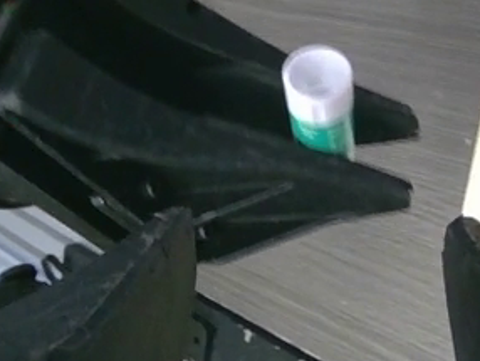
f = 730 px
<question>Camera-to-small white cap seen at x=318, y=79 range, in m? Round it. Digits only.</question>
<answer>0.20</answer>
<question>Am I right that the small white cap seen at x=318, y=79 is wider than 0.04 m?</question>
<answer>No</answer>
